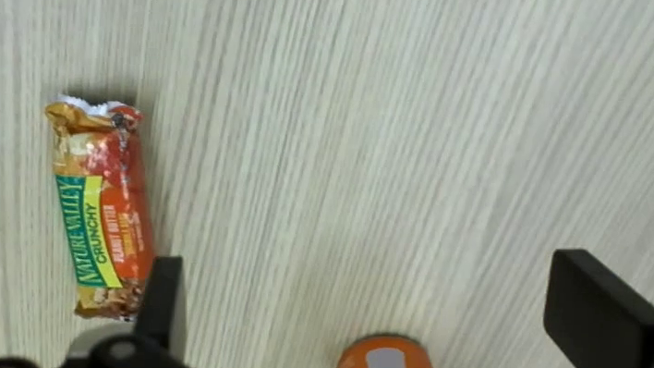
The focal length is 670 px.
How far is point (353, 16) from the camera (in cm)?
30.1
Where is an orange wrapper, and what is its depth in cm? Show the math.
Pixel: (100, 159)
Endpoints: (61, 209), (145, 201)
Span in the image = √((145 − 61)² + (209 − 201)²) = 84 px
Real span ≈ 4.1 cm
Distance = focal length × real span ÷ span in the image = 670 × 4.1 ÷ 84 = 32.7 cm
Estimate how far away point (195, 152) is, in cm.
33.9
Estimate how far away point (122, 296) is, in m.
0.354
